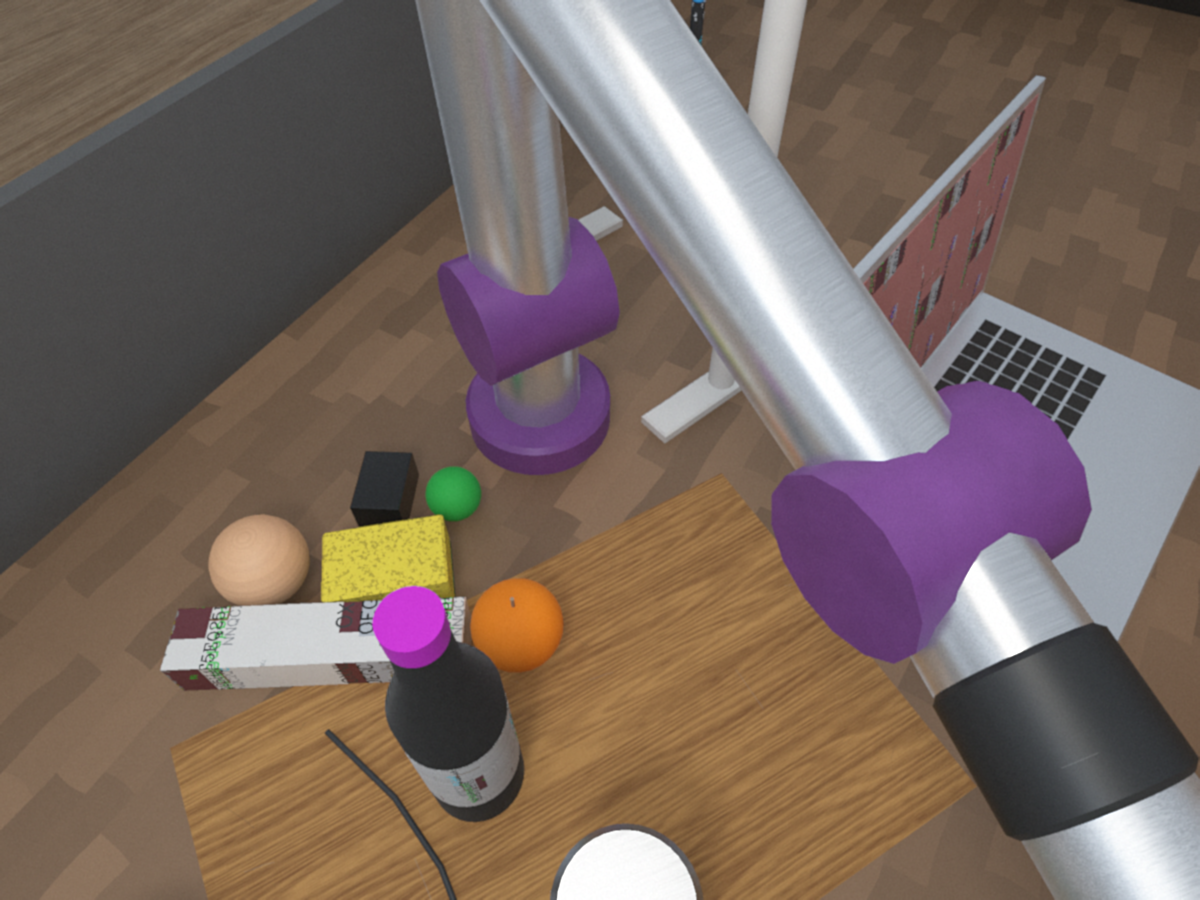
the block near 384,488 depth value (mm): 620
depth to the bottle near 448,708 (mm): 380
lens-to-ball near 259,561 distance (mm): 551
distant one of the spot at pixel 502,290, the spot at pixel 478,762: spot at pixel 502,290
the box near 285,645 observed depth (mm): 537
